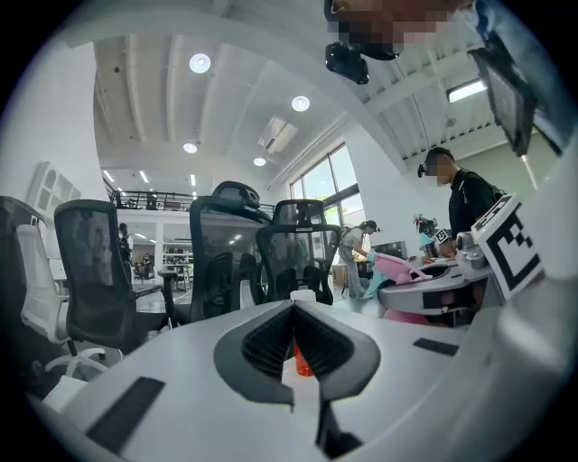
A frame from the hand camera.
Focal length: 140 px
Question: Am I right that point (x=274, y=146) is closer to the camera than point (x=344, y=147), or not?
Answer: no

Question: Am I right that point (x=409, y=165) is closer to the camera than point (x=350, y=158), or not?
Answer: yes

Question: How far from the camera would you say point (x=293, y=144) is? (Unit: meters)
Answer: 4.47

